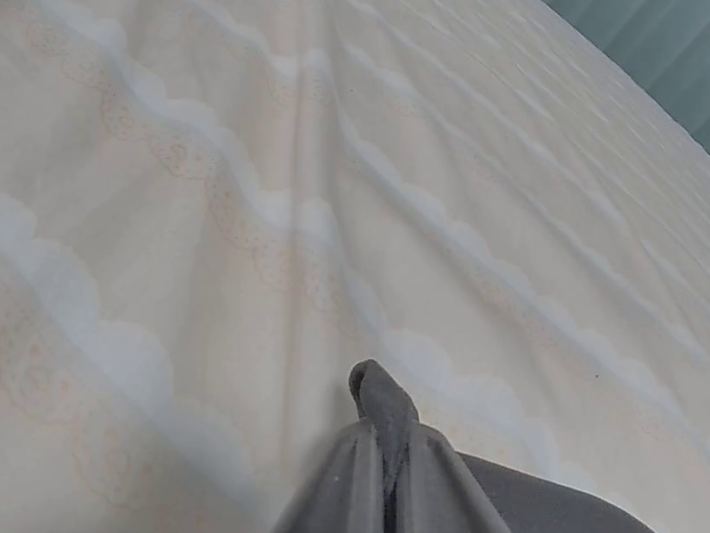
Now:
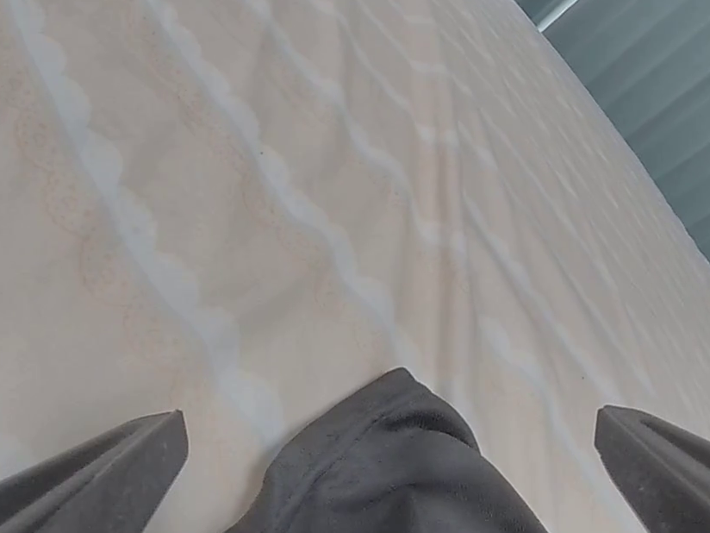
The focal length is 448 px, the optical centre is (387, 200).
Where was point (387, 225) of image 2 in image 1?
[178, 216]
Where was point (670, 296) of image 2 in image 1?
[694, 213]
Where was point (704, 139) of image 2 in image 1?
[689, 33]
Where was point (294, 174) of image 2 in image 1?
[0, 170]
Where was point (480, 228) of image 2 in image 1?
[384, 182]
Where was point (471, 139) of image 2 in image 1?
[372, 62]
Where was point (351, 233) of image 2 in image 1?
[94, 246]
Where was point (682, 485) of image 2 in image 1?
on the gripper
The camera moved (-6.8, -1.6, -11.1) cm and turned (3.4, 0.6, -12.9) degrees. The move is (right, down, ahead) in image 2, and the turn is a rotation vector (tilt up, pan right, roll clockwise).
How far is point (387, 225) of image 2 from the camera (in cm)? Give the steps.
Same point in image 1: (178, 216)
Lens distortion: too large to triangulate
Depth: about 24.5 cm
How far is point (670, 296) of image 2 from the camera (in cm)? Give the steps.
Same point in image 1: (694, 213)
Lens distortion: too large to triangulate
Depth: about 59.0 cm
